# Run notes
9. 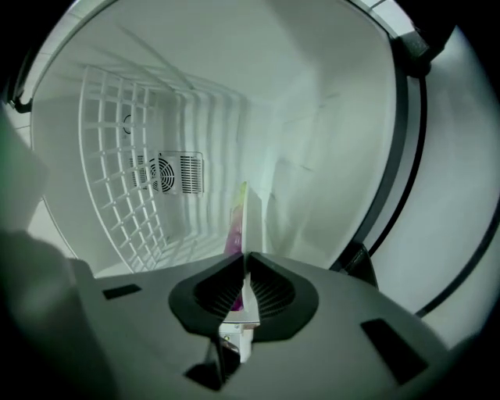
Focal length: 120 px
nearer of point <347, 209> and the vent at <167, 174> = Point <347, 209>
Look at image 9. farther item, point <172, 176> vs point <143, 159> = Point <172, 176>
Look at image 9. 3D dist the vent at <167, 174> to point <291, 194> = 11.5 inches
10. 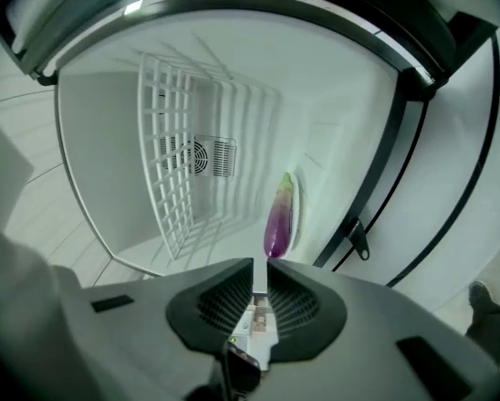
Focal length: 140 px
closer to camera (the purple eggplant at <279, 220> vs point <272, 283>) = Point <272, 283>
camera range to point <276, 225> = 11.3 inches
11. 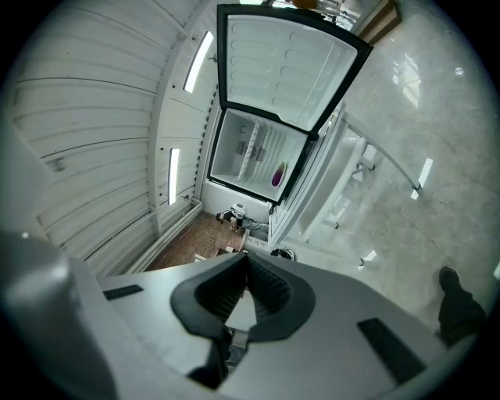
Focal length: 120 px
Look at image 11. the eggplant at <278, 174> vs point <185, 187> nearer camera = The eggplant at <278, 174>
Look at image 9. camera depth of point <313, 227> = 4.6 inches
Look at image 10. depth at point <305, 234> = 9.8 inches
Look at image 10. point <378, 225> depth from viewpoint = 5.7 inches
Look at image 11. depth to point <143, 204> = 84.0 inches
